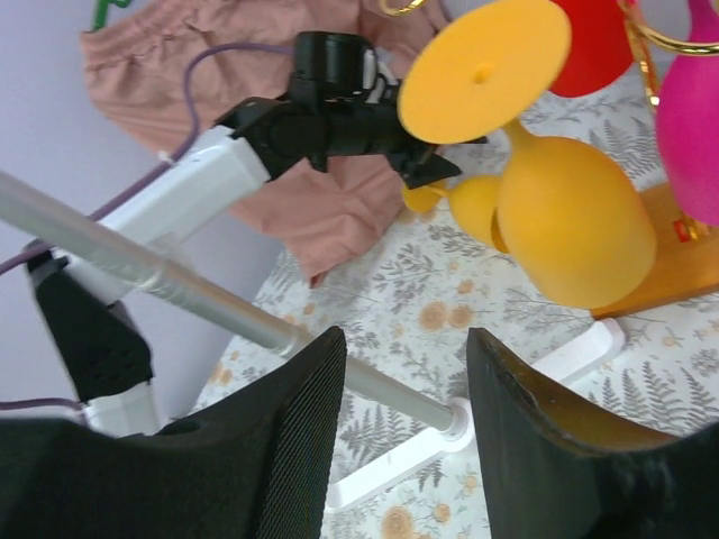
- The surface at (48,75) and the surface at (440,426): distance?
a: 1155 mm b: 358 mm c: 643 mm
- c
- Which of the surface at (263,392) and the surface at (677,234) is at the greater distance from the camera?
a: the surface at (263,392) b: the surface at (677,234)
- b
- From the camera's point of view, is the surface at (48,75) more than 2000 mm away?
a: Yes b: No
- b
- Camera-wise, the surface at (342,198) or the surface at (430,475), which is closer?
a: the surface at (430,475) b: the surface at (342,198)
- a
